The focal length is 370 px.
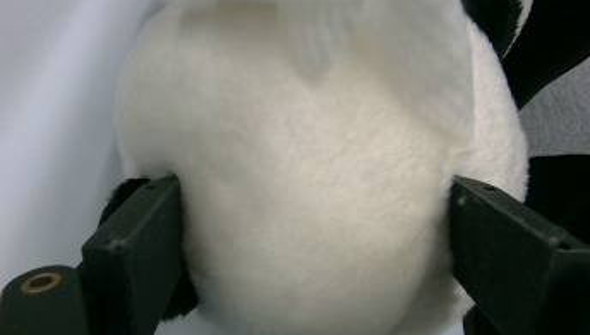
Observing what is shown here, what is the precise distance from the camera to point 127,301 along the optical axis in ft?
0.204

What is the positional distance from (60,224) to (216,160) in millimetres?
120

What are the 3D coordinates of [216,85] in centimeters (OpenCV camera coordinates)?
(-1.7, -1.8, 7.9)

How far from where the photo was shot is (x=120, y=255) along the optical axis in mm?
61

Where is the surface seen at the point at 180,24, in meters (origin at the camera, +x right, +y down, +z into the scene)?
(-0.025, -0.031, 0.081)

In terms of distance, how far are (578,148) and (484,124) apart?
4.628ft

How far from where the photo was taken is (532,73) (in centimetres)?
38.9

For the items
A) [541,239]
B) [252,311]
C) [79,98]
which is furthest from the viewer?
[79,98]

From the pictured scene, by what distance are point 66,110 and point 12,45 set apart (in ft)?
0.171

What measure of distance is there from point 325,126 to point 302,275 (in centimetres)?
3.2

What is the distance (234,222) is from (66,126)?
0.475ft

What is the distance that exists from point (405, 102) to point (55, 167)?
0.532 feet

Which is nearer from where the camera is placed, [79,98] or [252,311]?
[252,311]

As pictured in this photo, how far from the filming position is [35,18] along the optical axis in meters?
0.205

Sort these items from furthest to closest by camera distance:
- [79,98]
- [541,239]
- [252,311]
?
[79,98] > [252,311] > [541,239]

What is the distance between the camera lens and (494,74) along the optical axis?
9.1 cm

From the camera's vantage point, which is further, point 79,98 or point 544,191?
point 544,191

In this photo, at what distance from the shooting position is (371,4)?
78mm

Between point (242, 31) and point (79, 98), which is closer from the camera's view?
point (242, 31)

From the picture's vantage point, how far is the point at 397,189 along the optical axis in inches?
3.19

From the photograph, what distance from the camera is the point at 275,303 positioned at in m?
0.081

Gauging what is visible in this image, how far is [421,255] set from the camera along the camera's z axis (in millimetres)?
84

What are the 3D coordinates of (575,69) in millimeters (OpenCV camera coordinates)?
(1020, -356, 1389)
